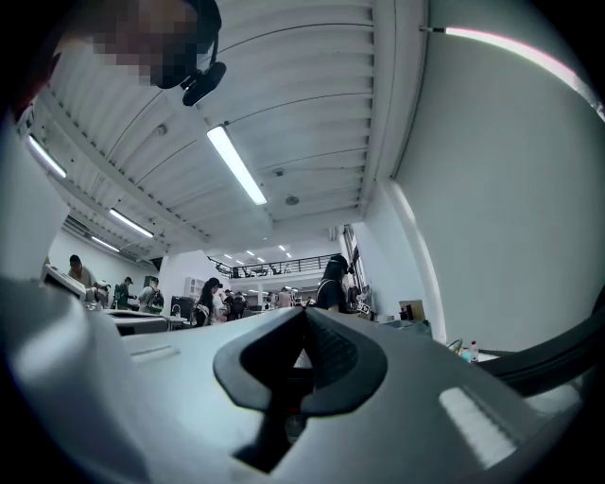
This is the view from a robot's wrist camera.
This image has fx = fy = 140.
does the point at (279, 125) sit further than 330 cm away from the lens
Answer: No.
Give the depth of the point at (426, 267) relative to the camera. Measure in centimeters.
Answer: 119 cm.
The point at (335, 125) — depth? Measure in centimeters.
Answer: 139 cm.
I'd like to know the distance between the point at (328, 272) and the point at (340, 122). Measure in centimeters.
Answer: 169 cm.
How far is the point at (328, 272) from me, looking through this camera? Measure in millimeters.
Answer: 1291 mm.
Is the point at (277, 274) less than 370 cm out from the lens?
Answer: No.
